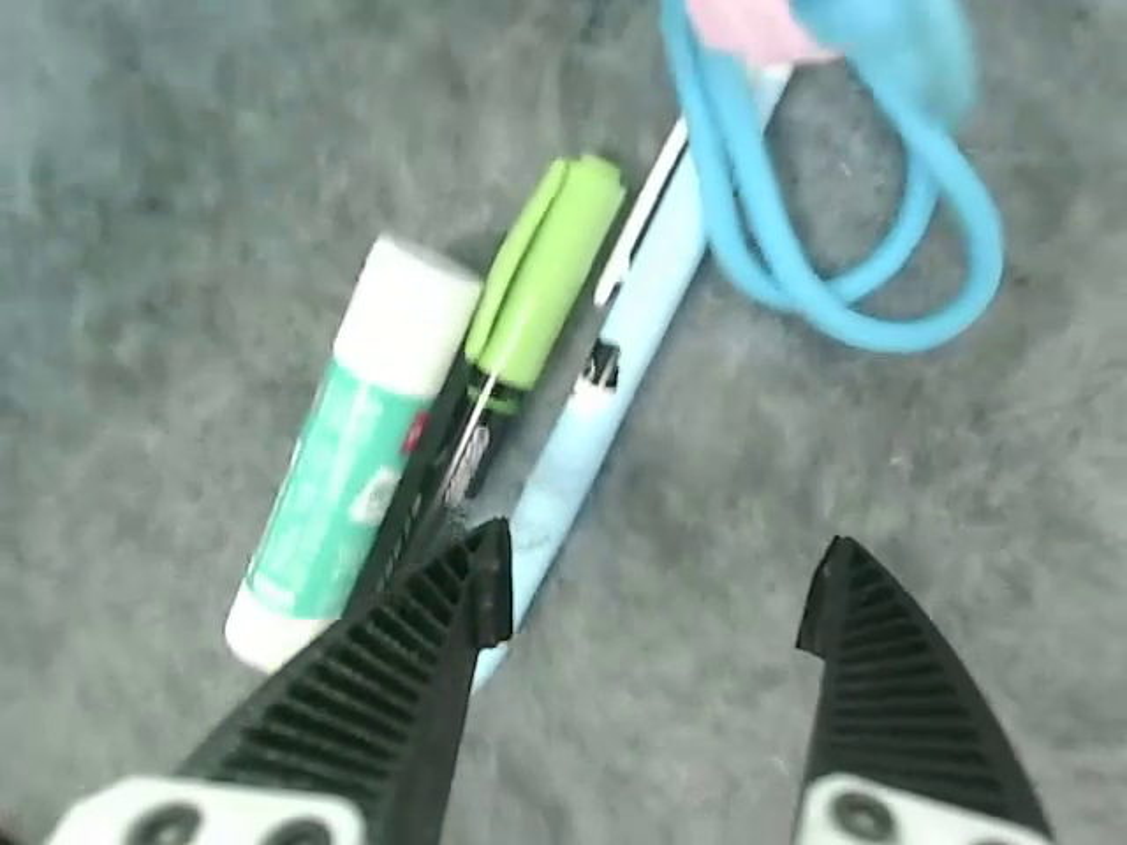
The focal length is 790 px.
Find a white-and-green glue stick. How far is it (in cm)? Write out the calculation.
Location: (346, 476)
Opposite edges: (296, 441), (398, 481)
Span in pixels = sqrt((398 - 296)^2 + (481 - 441)^2) = 110 px
True span ≈ 1.9 cm
Distance = focal length * true span / span in pixels = 790 * 1.9 / 110 = 13.6 cm
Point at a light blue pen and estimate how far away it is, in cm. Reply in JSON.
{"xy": [583, 425], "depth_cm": 15.3}
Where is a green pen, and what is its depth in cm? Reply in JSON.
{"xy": [529, 291], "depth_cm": 14.3}
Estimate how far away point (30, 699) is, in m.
0.18
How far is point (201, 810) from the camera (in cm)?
7.2
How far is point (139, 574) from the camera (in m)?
0.17
